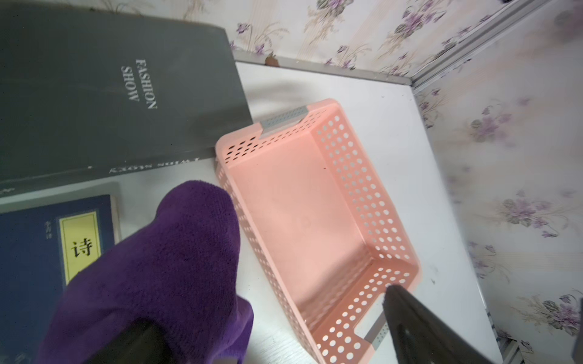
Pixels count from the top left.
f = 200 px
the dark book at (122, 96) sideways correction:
Left 186 mm
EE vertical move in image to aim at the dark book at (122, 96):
Up
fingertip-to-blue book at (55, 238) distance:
253 mm
